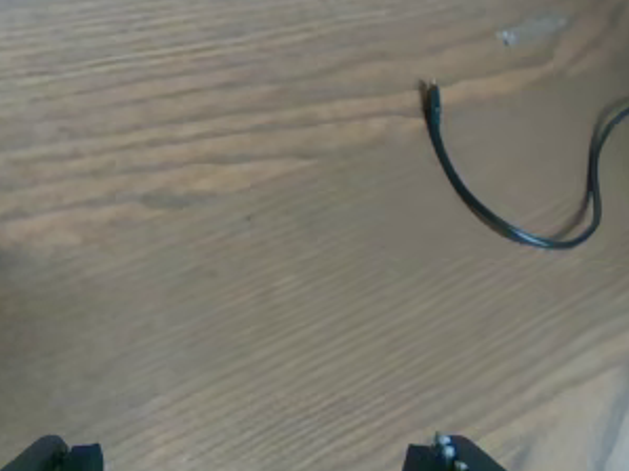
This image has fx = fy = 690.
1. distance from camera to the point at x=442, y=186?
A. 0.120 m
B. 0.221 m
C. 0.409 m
C.
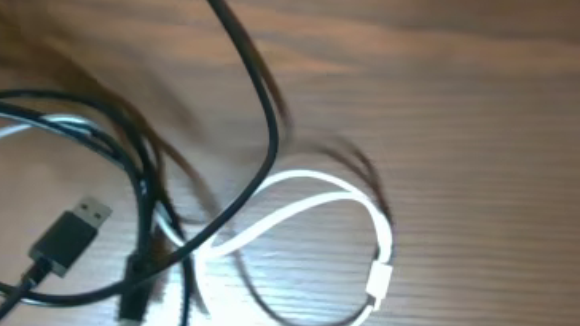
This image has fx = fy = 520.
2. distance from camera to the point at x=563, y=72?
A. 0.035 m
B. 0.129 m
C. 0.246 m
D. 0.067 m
C.
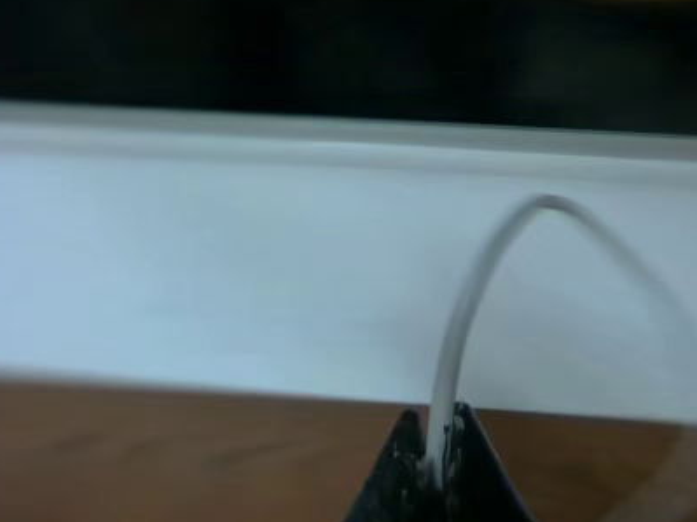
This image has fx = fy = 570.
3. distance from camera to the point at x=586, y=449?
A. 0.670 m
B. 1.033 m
A.
